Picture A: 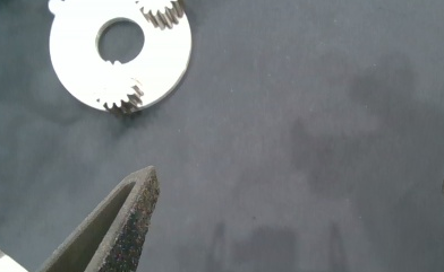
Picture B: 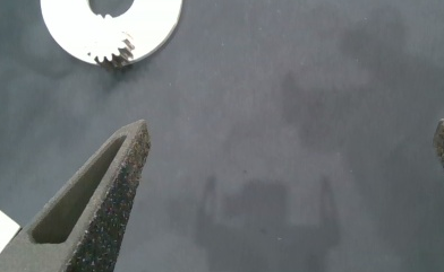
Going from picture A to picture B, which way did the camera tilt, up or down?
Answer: down
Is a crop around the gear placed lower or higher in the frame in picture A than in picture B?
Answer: lower
